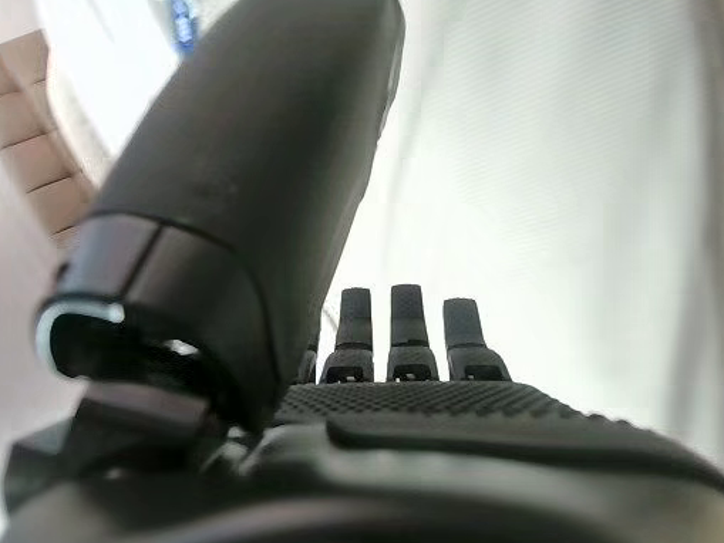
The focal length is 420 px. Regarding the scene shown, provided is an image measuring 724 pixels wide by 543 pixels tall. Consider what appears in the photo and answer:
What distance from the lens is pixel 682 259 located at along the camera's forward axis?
0.317 meters

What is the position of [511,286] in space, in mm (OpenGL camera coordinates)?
(122, -12, -361)

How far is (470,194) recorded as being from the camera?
34.4cm

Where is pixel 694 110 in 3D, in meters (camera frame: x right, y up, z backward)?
(0.224, 0.109, -0.302)

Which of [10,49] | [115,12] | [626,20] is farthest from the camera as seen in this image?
[10,49]

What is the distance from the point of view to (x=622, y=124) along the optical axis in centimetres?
29.3

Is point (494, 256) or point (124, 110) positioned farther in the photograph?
point (124, 110)

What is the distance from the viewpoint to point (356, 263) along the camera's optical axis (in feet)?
1.614

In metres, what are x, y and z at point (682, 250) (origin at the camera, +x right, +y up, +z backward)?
(0.225, 0.015, -0.316)

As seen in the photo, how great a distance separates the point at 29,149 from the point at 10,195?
151 mm

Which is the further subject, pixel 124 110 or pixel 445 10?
pixel 124 110

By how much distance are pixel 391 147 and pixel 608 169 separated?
16.0cm

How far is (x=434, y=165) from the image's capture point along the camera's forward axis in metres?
0.351

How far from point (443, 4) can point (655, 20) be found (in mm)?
133

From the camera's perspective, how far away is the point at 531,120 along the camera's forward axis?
0.302 m

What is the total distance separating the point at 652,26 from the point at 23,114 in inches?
62.96

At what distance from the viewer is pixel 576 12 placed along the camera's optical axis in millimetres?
276

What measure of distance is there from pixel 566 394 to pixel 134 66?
2.763ft

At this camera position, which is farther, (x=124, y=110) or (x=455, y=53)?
(x=124, y=110)

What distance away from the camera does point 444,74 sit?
12.37 inches

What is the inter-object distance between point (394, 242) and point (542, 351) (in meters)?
0.162

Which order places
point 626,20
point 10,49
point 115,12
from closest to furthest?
point 626,20 < point 115,12 < point 10,49

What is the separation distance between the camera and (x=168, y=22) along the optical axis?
54.8 centimetres
